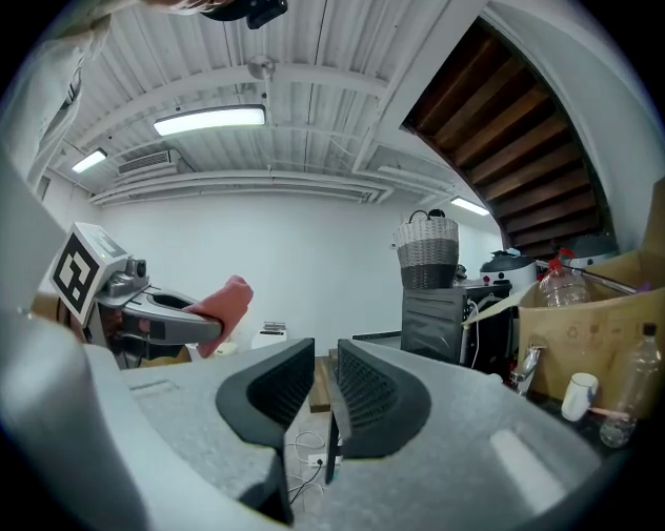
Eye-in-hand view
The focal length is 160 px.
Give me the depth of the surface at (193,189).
1909mm

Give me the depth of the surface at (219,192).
2023mm

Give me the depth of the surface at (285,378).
67mm

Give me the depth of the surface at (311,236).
2312mm

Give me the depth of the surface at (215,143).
1478mm

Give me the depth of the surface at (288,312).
2127mm

